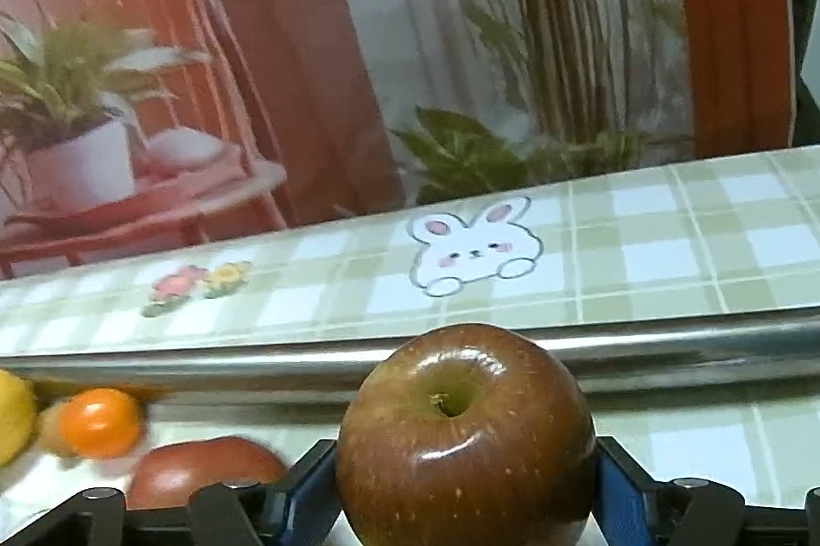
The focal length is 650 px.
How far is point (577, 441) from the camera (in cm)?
12.5
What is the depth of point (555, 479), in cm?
11.9
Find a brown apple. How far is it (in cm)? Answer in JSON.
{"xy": [464, 440], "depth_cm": 11.8}
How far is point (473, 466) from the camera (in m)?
0.115
